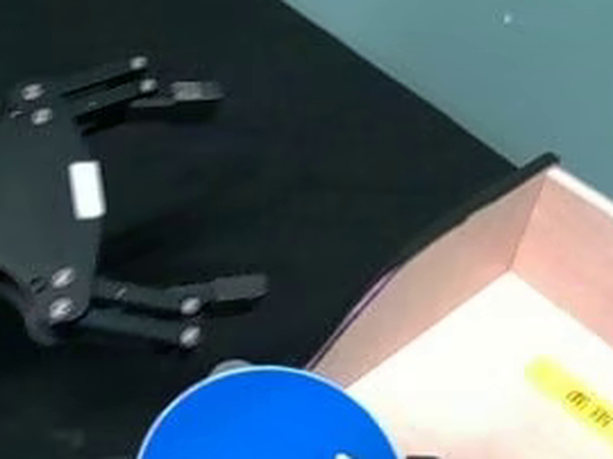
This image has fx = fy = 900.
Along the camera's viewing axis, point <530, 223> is 13.6 in out.
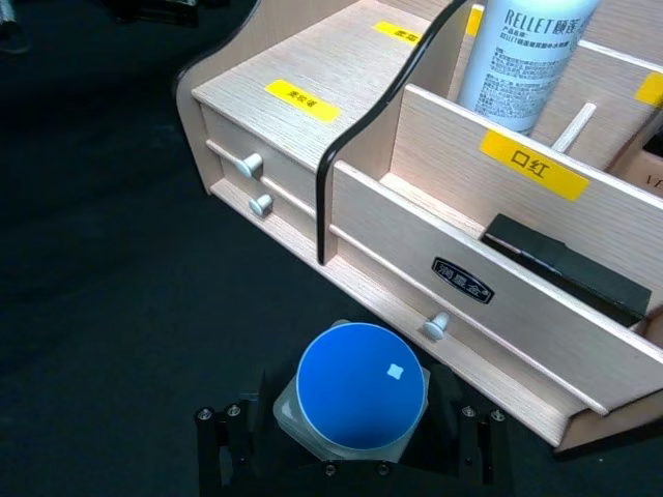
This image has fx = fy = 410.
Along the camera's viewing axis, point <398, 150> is 9.5 in out.
